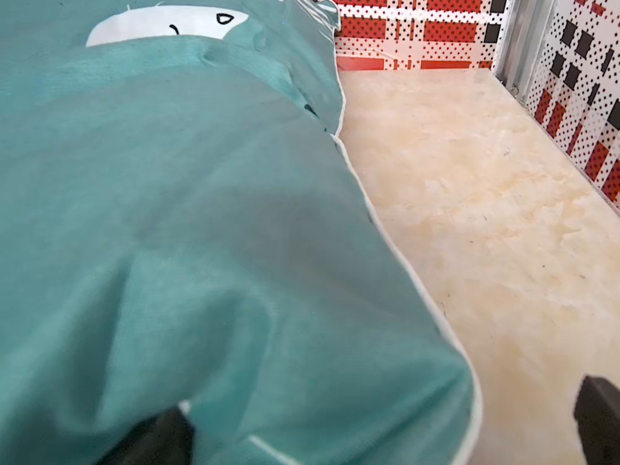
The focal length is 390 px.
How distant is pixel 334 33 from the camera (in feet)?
1.353

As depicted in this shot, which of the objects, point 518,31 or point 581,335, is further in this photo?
point 518,31

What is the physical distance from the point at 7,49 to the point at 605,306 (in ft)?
1.247

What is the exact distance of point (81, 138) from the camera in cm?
14.7

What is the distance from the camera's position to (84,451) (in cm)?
9.4

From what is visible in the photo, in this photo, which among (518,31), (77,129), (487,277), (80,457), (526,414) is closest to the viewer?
(80,457)

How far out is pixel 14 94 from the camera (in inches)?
7.85

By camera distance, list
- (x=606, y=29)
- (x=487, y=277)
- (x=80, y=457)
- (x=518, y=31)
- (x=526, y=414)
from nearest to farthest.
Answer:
1. (x=80, y=457)
2. (x=526, y=414)
3. (x=487, y=277)
4. (x=606, y=29)
5. (x=518, y=31)

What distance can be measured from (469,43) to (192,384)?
1.586 feet

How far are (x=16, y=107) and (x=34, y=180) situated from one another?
0.309 feet

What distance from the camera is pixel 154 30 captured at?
26.8cm

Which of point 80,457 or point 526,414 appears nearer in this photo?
point 80,457

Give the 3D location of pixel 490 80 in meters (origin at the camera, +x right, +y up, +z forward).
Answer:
(0.226, 0.176, 0.441)

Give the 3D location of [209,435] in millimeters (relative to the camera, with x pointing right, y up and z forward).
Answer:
(-21, -41, 96)

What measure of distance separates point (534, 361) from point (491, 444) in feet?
0.164

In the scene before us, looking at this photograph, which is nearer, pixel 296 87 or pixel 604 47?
pixel 296 87

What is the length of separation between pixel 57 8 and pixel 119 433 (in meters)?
0.327

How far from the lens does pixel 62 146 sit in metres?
0.143

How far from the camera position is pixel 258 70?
24.1 centimetres

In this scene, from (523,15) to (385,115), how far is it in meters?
0.222

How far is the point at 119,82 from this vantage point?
19.9 centimetres

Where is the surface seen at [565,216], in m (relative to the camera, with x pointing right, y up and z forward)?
(0.197, 0.011, 0.271)

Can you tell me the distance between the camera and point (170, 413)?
0.093m
